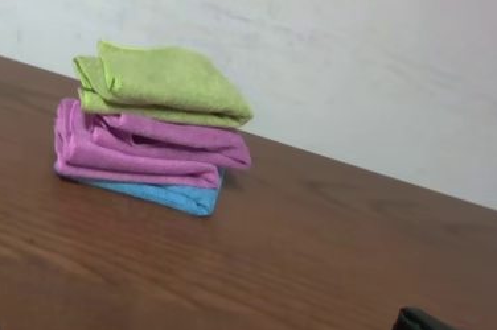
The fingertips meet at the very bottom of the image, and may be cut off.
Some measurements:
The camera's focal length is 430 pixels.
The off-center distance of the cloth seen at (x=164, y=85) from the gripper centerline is 0.023 m to the left.
